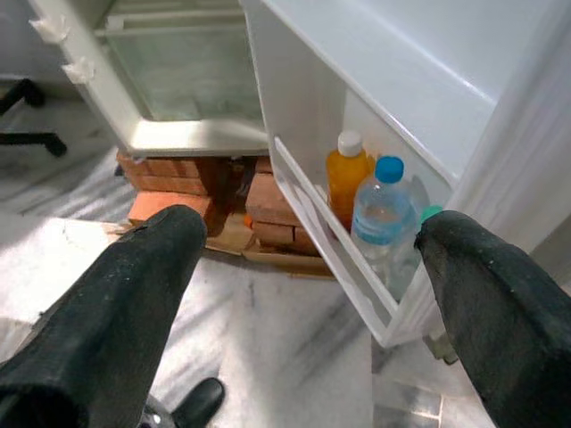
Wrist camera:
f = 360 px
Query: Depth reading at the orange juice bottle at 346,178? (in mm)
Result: about 449 millimeters
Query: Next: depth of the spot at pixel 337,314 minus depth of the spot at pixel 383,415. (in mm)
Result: about 118 millimeters
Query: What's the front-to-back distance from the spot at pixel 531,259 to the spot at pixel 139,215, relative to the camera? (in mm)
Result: about 846 millimeters
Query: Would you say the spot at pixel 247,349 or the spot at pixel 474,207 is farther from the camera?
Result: the spot at pixel 247,349
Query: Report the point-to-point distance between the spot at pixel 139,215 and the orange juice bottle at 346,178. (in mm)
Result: about 649 millimeters
